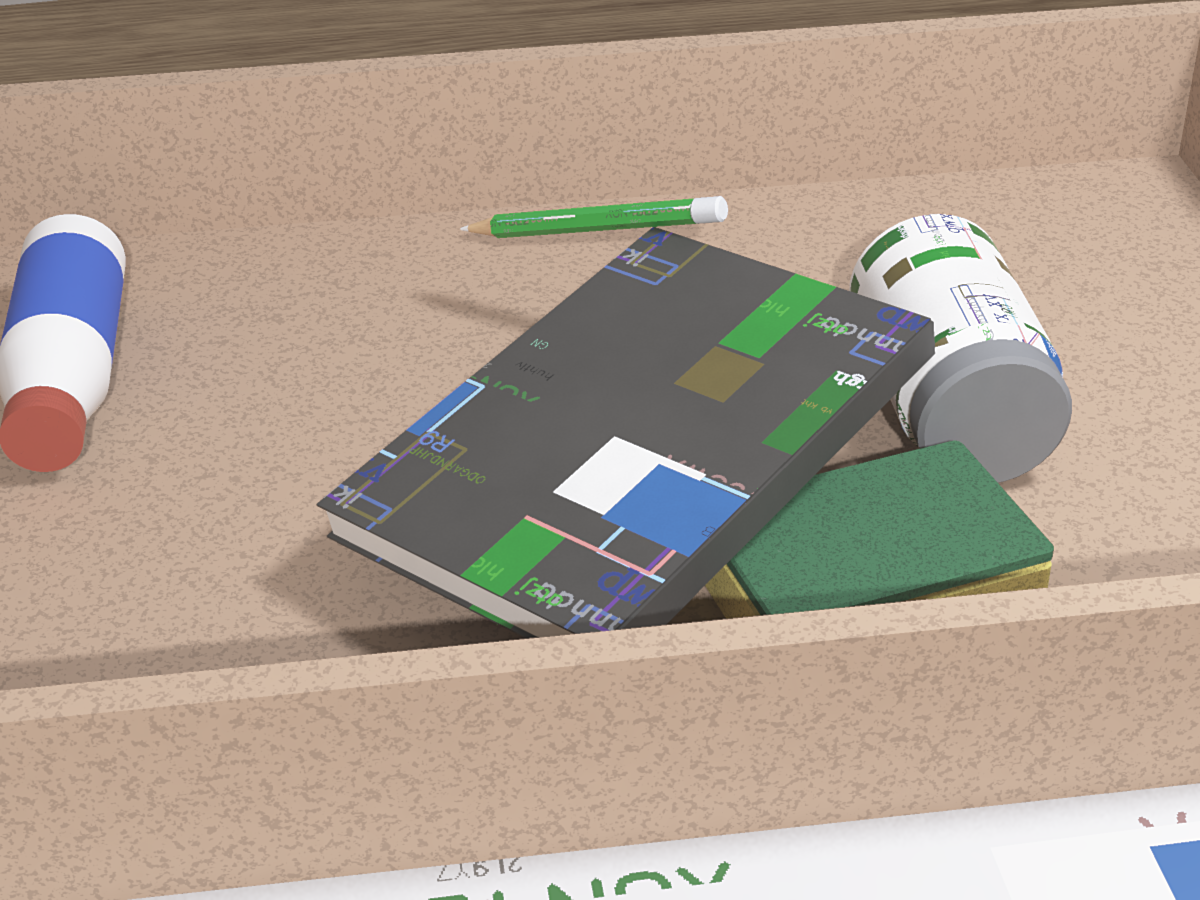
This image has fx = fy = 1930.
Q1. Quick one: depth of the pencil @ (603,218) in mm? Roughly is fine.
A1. 757

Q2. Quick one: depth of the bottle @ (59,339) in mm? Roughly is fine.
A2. 729

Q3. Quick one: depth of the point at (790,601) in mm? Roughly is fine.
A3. 617

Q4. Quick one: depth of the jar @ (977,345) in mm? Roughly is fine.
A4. 682

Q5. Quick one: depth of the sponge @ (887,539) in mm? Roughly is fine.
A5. 641

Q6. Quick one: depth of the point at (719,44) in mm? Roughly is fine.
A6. 854

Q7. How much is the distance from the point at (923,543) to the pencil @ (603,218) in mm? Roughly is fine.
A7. 200

